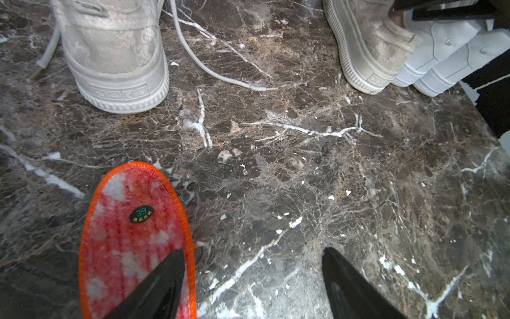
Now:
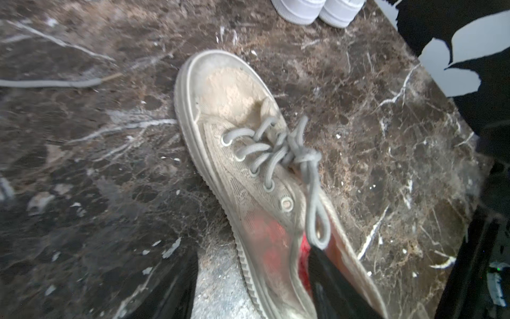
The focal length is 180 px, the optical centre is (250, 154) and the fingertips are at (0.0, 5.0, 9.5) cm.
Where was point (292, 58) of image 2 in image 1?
[388, 109]
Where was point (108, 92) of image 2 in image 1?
[267, 97]
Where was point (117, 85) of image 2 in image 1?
[272, 95]
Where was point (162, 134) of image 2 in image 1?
[296, 137]
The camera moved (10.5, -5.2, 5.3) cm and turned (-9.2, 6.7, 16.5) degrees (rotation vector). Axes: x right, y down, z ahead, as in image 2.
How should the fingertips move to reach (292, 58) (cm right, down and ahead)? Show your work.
Match in image 1: (388, 109)
Lens distortion: small
With the camera's turn undone = (388, 109) rotated by (9.2, -6.7, -16.5) degrees = (344, 47)
Disparity in x = 344 − 292 = 52 px
Pixels from centre = 344 − 250 = 94 px
Depth = (focal length × move right − pixels from centre × move ahead) ÷ disparity = (180 × 10.5 − 94 × 5.3) ÷ 52 = (1890 − 498.2) ÷ 52 = 1391.8 ÷ 52 = 26.8 cm
Right of the camera ≈ 6.3 cm
Down from the camera ≈ -13.5 cm
From the fingertips = (right, down, depth) − fingertips = (6.3, -13.5, 26.8) − (0.0, 5.0, 9.5) = (6.3, -18.5, 17.3) cm
Between the fingers? no
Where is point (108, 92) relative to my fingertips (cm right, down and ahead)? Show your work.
Match in image 1: (267, 97)
Lens distortion: small
With the camera's turn undone = (267, 97) rotated by (9.2, -6.7, -16.5) degrees = (224, 64)
Disparity in x = 224 − 108 = 116 px
Pixels from centre = 224 − 250 = -26 px
Depth = (focal length × move right − pixels from centre × move ahead) ÷ disparity = (180 × 10.5 − (-26) × 5.3) ÷ 116 = (1890 − (-137.8)) ÷ 116 = 2027.8 ÷ 116 = 17.5 cm
Right of the camera ≈ -13.9 cm
Down from the camera ≈ -5.7 cm
From the fingertips = (right, down, depth) − fingertips = (-13.9, -5.7, 17.5) − (0.0, 5.0, 9.5) = (-13.9, -10.7, 8.0) cm
Between the fingers? no
